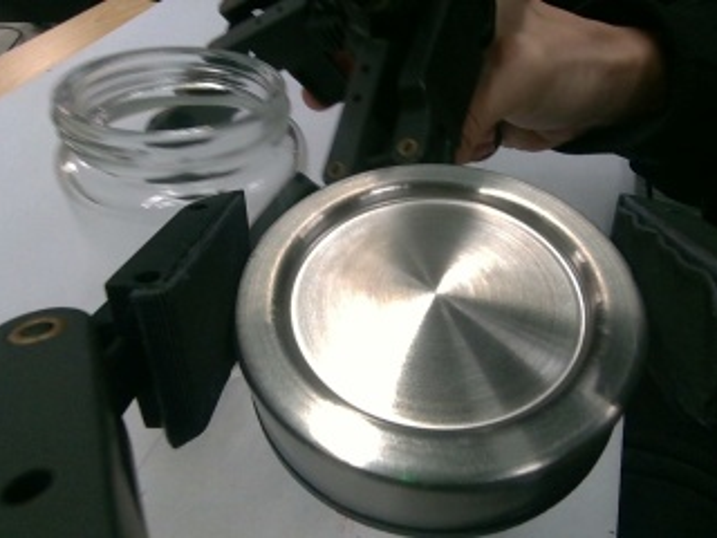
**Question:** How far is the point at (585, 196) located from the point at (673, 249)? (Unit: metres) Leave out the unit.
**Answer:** 0.274

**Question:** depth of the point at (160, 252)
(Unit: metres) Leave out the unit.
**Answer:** 0.082

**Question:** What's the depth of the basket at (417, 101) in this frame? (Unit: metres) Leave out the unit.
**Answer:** not in the image

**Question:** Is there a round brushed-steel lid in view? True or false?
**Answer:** true

